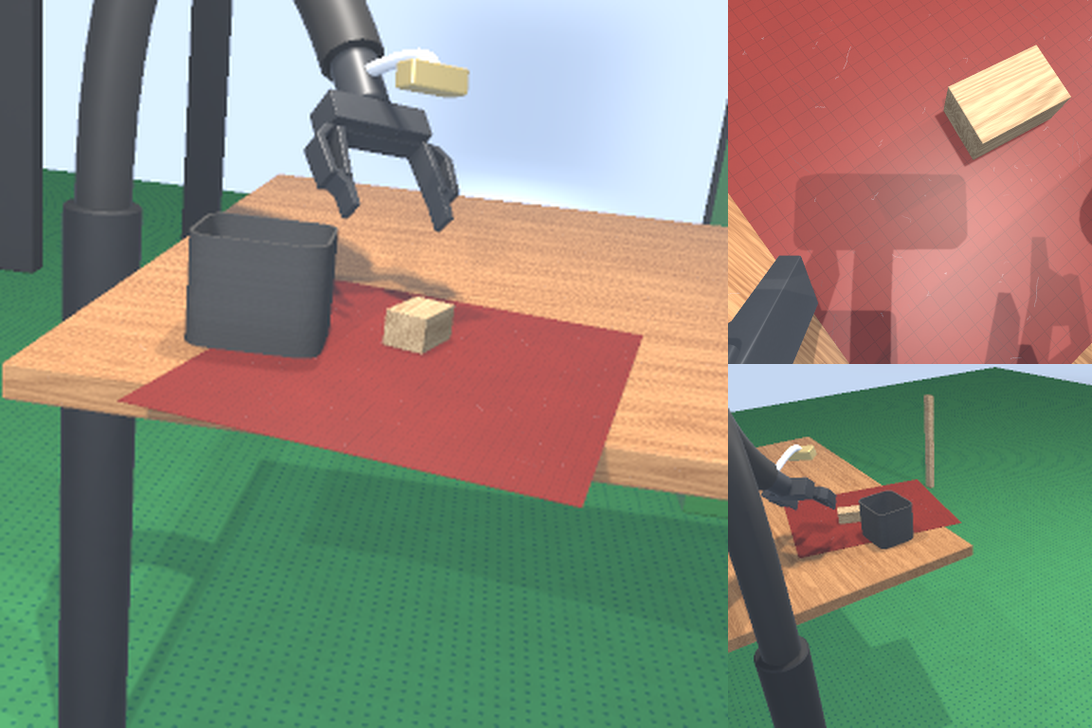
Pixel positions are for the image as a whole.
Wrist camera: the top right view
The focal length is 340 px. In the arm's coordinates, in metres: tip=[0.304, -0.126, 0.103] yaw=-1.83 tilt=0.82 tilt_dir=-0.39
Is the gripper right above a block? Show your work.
Block: pixel (1004, 100)
Where the gripper would land if lowered vertically: (941, 273)
Error right in the picture ≈ 0.030 m
Error up in the picture ≈ 0.092 m
Picture right, in the arm's axes = (cos(yaw), sin(yaw)) = (cos(-1.83), sin(-1.83)) = (-0.256, -0.967)
Picture up, in the arm's axes = (-sin(yaw), cos(yaw)) = (0.967, -0.256)
Move = error right · picture right + error up · picture up = 0.030 · (-0.256, -0.967) + 0.092 · (0.967, -0.256) = (0.081, -0.053) m
Goal = tip + move = (0.304, -0.126) + (0.081, -0.053) = (0.385, -0.179) m
Length of the move = √(0.081² + (-0.053)²) = 0.097 m
Lined up (within 0.02 m)? 0.097 ≥ 0.02, so no
